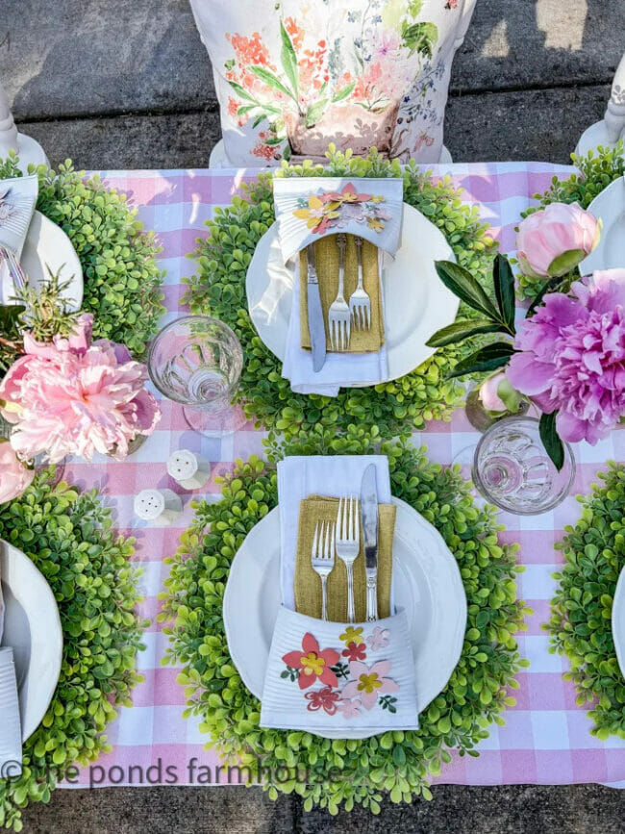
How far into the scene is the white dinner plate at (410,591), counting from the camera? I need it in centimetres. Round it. ~101 cm
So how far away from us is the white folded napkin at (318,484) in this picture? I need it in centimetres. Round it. ~103 cm
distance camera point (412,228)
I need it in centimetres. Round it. ~111 cm
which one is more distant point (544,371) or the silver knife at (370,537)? The silver knife at (370,537)
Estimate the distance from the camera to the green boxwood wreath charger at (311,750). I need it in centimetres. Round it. ~97 cm
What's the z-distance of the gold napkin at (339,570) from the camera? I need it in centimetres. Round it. ~99 cm
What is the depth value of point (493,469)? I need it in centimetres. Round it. ~104 cm
